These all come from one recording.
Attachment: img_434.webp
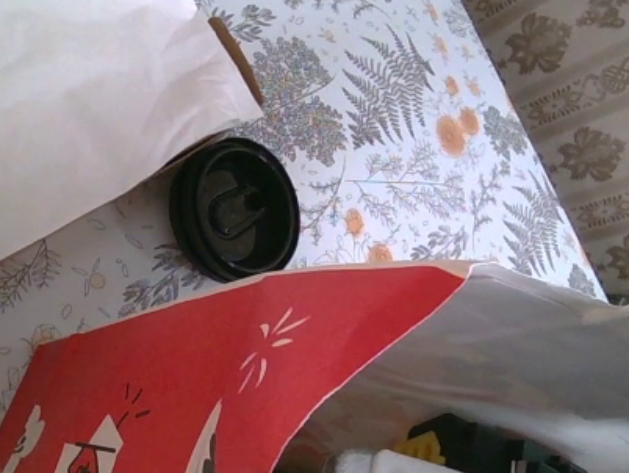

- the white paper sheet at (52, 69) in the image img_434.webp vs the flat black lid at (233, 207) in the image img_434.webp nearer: The white paper sheet.
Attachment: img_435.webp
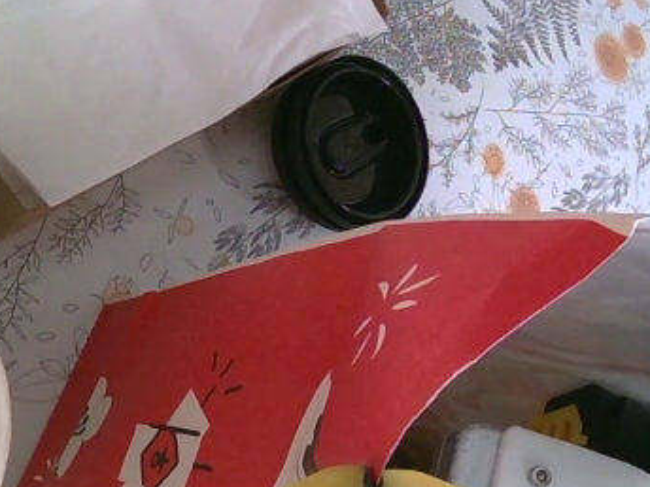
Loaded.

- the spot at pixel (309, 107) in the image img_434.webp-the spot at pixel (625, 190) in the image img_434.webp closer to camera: The spot at pixel (309, 107) in the image img_434.webp.
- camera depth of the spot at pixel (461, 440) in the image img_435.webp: 183 mm.
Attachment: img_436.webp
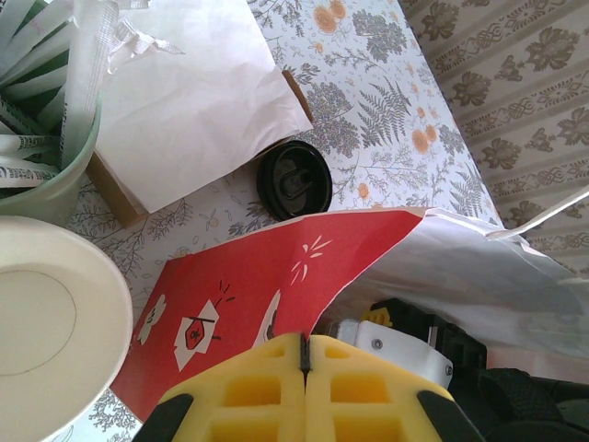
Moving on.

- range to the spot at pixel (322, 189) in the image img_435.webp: 364 mm.
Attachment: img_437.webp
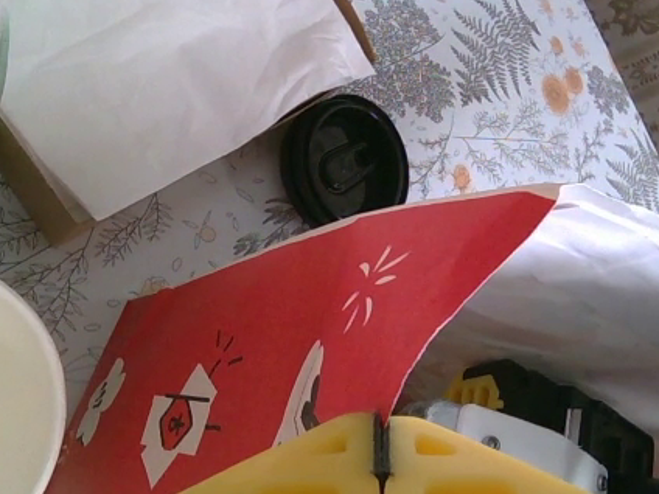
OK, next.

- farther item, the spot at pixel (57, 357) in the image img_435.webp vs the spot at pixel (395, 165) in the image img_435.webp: The spot at pixel (395, 165) in the image img_435.webp.
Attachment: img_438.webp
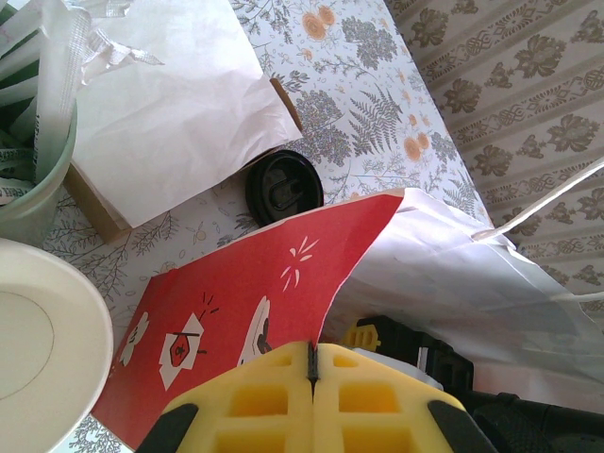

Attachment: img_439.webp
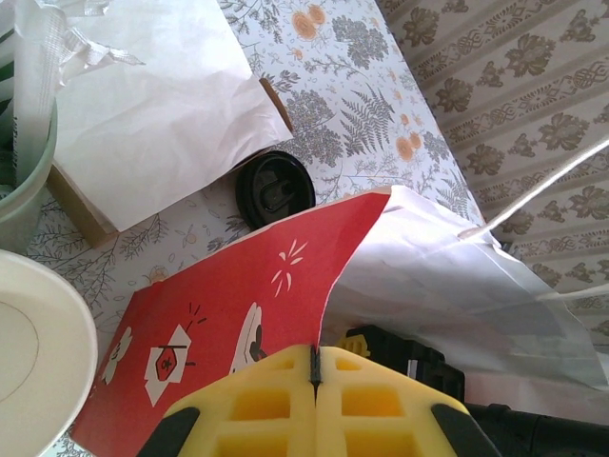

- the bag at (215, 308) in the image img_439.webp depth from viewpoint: 160 mm.
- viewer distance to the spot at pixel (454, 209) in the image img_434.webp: 587 mm.
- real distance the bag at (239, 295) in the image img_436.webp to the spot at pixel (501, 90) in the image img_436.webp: 695 mm.
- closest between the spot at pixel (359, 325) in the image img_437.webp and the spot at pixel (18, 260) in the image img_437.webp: The spot at pixel (359, 325) in the image img_437.webp.
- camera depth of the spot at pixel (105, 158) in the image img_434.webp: 304 mm.
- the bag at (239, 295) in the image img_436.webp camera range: 155 mm.
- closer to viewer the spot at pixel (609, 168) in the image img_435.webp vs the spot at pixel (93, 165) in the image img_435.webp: The spot at pixel (93, 165) in the image img_435.webp.
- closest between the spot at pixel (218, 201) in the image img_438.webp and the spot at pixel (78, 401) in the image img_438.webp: The spot at pixel (78, 401) in the image img_438.webp.
